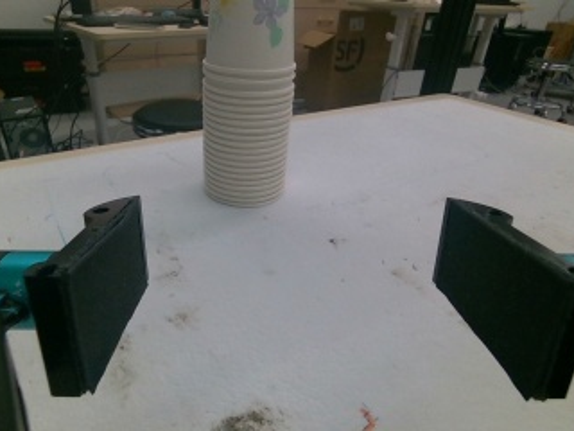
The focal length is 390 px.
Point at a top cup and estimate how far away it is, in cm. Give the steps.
Location: (250, 36)
Opposite edges: (208, 35), (293, 35)
Apparent span = 293 - 208 = 85 px
Real span ≈ 5.9 cm
Depth = focal length · real span / apparent span = 390 · 5.9 / 85 = 27.1 cm
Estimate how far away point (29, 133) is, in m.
1.451
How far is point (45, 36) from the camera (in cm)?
229.8
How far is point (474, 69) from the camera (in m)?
2.400
